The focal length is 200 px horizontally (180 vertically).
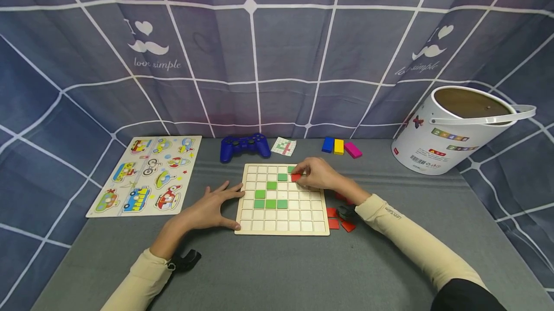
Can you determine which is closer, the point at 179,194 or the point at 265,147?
the point at 179,194

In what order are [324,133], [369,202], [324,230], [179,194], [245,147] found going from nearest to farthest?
[369,202] → [324,230] → [179,194] → [245,147] → [324,133]

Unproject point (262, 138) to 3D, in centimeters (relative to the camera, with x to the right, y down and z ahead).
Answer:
(-5.3, -5.8, 61.6)

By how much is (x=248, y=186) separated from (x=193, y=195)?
0.147 m

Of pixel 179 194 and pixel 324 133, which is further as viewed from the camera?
pixel 324 133

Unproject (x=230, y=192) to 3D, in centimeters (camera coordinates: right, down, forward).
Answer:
(-11.9, 10.1, 48.5)

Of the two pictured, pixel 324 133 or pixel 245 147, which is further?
pixel 324 133

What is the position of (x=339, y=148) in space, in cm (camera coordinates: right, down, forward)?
(19.0, -2.3, 63.4)

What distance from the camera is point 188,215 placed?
0.401 metres

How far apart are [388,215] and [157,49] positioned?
612mm

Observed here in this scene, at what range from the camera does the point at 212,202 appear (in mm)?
434

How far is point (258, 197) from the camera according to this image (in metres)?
0.525

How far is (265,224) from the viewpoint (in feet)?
1.581

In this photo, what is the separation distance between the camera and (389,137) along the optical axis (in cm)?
68.9

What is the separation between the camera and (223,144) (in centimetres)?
60.2

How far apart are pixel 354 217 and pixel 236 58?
493 mm

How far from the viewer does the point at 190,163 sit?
0.593 metres

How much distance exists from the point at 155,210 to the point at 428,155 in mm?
724

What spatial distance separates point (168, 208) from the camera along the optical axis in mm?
500

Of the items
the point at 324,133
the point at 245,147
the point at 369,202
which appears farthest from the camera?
the point at 324,133

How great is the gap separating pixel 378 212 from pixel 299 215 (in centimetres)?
18.2

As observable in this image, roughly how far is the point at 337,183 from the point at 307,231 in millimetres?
146

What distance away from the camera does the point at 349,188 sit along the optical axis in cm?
43.9
